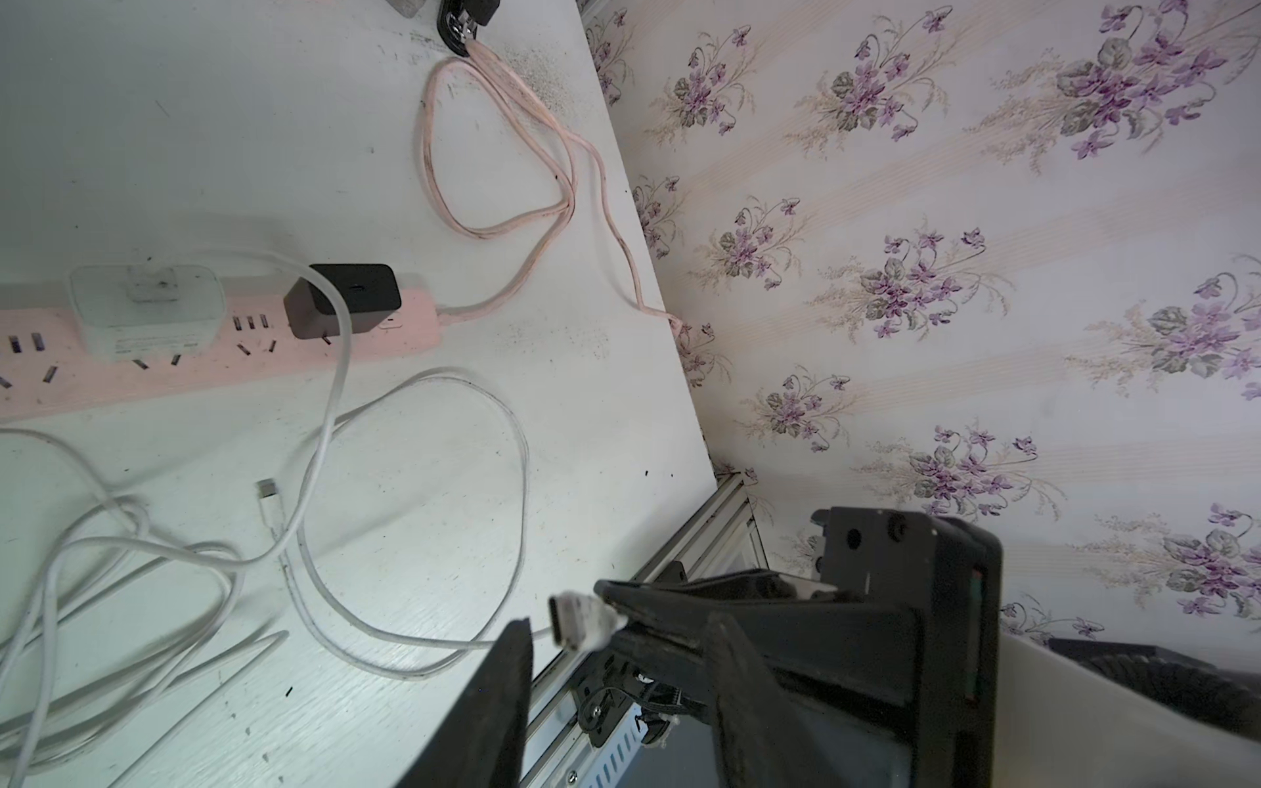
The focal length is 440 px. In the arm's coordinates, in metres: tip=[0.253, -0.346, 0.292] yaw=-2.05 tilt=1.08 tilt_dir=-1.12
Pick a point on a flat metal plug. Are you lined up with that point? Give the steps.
Flat metal plug: at (569, 619)
Where the gripper would land, going straight down: (575, 630)
Error right in the picture ≈ -0.001 m
Error up in the picture ≈ 0.003 m
Picture right, in the arm's axes = (cos(yaw), sin(yaw)) = (cos(-2.05), sin(-2.05)) = (-0.461, -0.887)
Picture up, in the arm's axes = (-sin(yaw), cos(yaw)) = (0.887, -0.461)
Move = error right × picture right + error up × picture up = -0.001 × (-0.461, -0.887) + 0.003 × (0.887, -0.461) = (0.003, 0.000) m
Goal = tip + move = (0.253, -0.346) + (0.003, 0.000) = (0.256, -0.346) m
Distance to move = √(0.003² + 0.000²) = 0.003 m
Lined up (within 0.02 m)? 0.003 < 0.02, so yes
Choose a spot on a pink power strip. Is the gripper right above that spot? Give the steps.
Pink power strip: at (224, 355)
Where the gripper would land, going straight down: (575, 630)
Error right in the picture ≈ -0.057 m
Error up in the picture ≈ 0.114 m
Picture right, in the arm's axes = (cos(yaw), sin(yaw)) = (cos(-2.05), sin(-2.05)) = (-0.461, -0.887)
Picture up, in the arm's axes = (-sin(yaw), cos(yaw)) = (0.887, -0.461)
Move = error right × picture right + error up × picture up = -0.057 × (-0.461, -0.887) + 0.114 × (0.887, -0.461) = (0.127, -0.002) m
Goal = tip + move = (0.253, -0.346) + (0.127, -0.002) = (0.380, -0.348) m
Distance to move = √(0.127² + (-0.002)²) = 0.127 m
Lined up (within 0.02 m)? 0.127 ≥ 0.02, so no
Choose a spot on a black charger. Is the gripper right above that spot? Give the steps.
Black charger: at (374, 292)
Where the gripper would land, going straight down: (575, 630)
Error right in the picture ≈ -0.003 m
Error up in the picture ≈ 0.154 m
Picture right, in the arm's axes = (cos(yaw), sin(yaw)) = (cos(-2.05), sin(-2.05)) = (-0.461, -0.887)
Picture up, in the arm's axes = (-sin(yaw), cos(yaw)) = (0.887, -0.461)
Move = error right × picture right + error up × picture up = -0.003 × (-0.461, -0.887) + 0.154 × (0.887, -0.461) = (0.138, -0.068) m
Goal = tip + move = (0.253, -0.346) + (0.138, -0.068) = (0.391, -0.414) m
Distance to move = √(0.138² + (-0.068)²) = 0.154 m
Lined up (within 0.02 m)? 0.154 ≥ 0.02, so no
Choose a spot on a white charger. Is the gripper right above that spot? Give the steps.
White charger: at (148, 312)
Where the gripper would land, going straight down: (575, 630)
Error right in the picture ≈ -0.088 m
Error up in the picture ≈ 0.107 m
Picture right, in the arm's axes = (cos(yaw), sin(yaw)) = (cos(-2.05), sin(-2.05)) = (-0.461, -0.887)
Picture up, in the arm's axes = (-sin(yaw), cos(yaw)) = (0.887, -0.461)
Move = error right × picture right + error up × picture up = -0.088 × (-0.461, -0.887) + 0.107 × (0.887, -0.461) = (0.135, 0.029) m
Goal = tip + move = (0.253, -0.346) + (0.135, 0.029) = (0.388, -0.317) m
Distance to move = √(0.135² + 0.029²) = 0.138 m
Lined up (within 0.02 m)? 0.138 ≥ 0.02, so no
